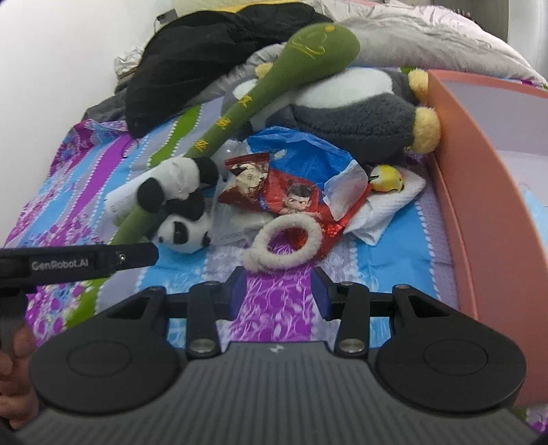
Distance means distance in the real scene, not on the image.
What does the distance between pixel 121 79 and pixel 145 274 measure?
5.932 ft

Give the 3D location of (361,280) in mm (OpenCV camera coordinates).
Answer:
(75, 62, 214)

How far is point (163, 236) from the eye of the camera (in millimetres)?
249

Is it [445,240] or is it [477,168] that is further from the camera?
[445,240]

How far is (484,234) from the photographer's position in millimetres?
145

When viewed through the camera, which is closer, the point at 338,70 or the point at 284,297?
the point at 284,297

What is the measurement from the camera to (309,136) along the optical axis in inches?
10.35

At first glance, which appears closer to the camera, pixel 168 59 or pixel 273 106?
pixel 273 106

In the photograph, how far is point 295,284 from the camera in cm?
22.6

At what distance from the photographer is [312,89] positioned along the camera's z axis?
0.950ft

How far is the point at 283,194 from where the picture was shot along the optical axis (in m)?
0.275

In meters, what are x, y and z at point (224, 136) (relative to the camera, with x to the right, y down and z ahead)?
(-0.065, -0.090, 0.295)

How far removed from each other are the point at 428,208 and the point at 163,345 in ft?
0.914

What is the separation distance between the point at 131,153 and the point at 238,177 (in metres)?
0.390

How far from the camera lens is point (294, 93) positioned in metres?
0.303

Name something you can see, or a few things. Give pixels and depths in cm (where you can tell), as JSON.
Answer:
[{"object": "pink box", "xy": [479, 178], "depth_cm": 15.2}, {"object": "white fuzzy ring", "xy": [284, 244]}]

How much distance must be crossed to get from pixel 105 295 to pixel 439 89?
465 mm

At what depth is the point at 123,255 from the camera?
0.154m
